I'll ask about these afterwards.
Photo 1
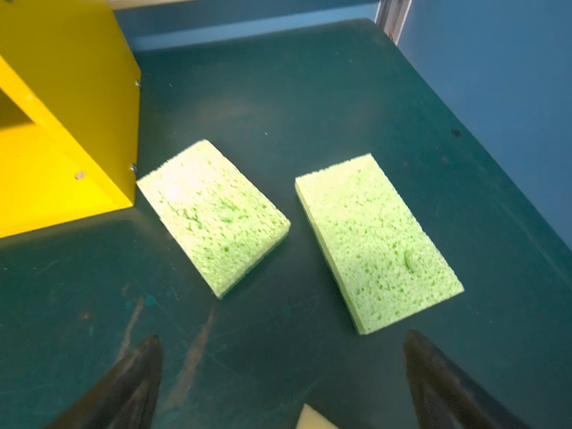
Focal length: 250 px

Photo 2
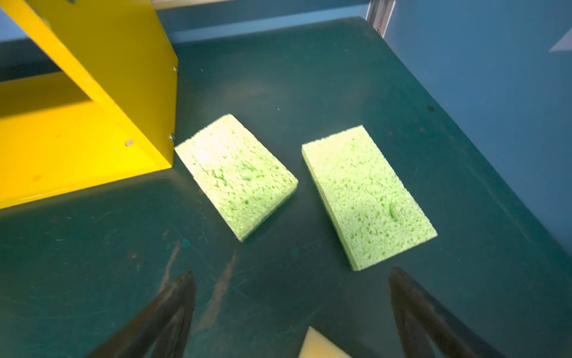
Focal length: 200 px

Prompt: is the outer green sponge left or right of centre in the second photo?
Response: right

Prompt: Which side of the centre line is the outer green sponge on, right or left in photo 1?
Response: right

